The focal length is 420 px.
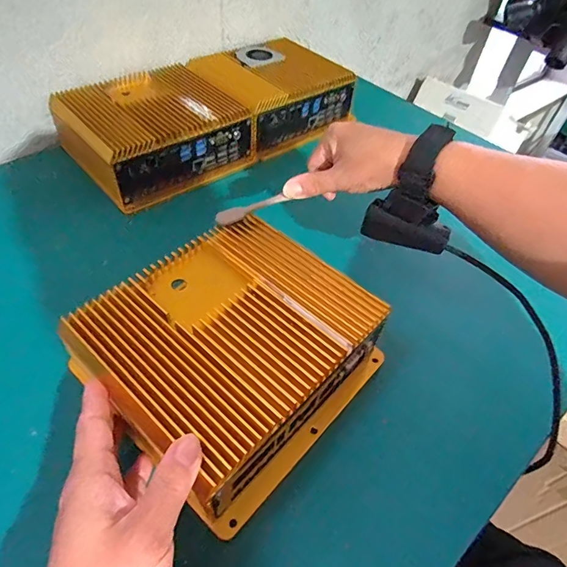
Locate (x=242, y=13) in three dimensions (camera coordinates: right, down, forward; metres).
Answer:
(-0.059, -0.390, 0.605)

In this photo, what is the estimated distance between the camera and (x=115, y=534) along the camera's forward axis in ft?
0.612

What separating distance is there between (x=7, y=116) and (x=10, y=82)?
0.036 meters

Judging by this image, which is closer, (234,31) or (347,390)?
(347,390)

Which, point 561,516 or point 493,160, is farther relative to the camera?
point 561,516

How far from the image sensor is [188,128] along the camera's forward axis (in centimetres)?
46.2

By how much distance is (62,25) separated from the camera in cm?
47.3

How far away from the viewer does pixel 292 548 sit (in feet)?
0.920

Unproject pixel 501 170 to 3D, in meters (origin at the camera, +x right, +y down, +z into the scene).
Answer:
(0.155, -0.081, 0.298)

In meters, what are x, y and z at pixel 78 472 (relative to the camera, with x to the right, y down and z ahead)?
(-0.101, 0.093, 0.206)

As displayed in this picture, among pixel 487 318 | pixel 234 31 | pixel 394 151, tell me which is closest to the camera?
pixel 394 151

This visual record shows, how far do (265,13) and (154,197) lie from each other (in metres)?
0.369

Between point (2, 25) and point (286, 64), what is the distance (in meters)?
0.341

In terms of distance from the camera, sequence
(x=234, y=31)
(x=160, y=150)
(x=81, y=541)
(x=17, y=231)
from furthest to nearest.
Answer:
(x=234, y=31) → (x=17, y=231) → (x=160, y=150) → (x=81, y=541)

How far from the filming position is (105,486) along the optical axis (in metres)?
0.201

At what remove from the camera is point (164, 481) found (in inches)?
8.18

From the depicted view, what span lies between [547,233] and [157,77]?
0.474 meters

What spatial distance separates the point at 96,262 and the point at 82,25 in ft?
0.955

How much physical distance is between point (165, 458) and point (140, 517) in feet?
0.095

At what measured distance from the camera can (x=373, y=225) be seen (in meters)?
0.355

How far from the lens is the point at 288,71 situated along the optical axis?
22.72 inches

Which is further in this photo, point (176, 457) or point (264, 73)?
point (264, 73)

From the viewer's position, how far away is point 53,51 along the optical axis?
48.0 cm
